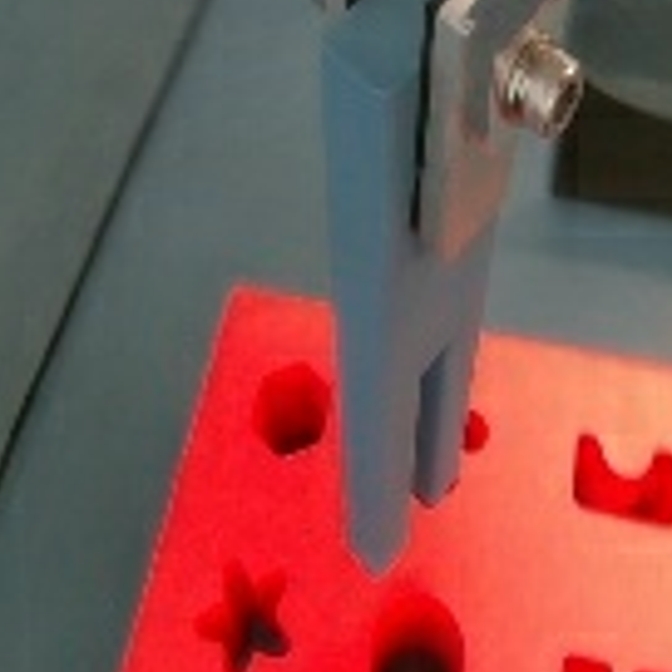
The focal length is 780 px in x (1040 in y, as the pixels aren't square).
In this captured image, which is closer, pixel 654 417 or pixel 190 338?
pixel 654 417

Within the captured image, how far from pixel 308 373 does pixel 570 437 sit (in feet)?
0.376

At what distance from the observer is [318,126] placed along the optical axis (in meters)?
0.477

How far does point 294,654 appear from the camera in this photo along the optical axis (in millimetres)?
291

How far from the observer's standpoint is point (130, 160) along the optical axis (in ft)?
1.554

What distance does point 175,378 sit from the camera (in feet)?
1.330

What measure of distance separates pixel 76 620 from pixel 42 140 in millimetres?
188

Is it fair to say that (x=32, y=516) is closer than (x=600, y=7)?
Yes

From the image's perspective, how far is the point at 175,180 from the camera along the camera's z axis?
1.523ft

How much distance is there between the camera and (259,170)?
0.463 meters

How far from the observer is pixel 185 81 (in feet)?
1.640

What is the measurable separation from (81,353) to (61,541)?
8.0cm

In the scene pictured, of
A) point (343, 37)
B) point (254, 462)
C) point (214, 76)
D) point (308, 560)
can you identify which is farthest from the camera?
point (214, 76)

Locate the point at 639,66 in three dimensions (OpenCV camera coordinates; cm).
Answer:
(18.5, -12.3, 46.0)

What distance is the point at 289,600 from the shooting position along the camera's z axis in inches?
11.81

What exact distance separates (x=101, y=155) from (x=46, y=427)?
0.124 meters

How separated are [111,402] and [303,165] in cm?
15.3

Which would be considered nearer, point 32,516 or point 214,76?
point 32,516

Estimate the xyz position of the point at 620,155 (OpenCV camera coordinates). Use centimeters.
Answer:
(15.3, -7.3, 40.8)

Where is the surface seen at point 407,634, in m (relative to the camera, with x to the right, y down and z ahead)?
(0.029, 0.091, 0.315)

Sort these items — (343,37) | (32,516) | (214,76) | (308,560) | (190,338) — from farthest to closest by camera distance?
(214,76) > (190,338) > (32,516) > (308,560) > (343,37)

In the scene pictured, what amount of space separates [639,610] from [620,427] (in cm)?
5.9

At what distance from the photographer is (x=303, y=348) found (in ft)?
1.142
